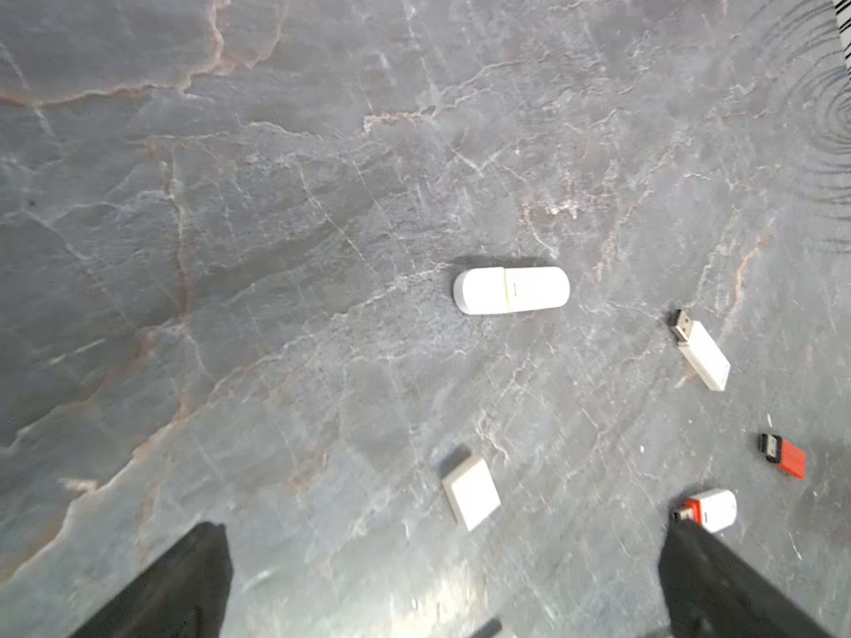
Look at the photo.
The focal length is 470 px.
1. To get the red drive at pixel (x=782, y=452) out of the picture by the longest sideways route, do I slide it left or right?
left
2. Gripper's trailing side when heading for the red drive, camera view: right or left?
left
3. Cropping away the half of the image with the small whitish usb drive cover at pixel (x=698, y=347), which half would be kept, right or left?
left
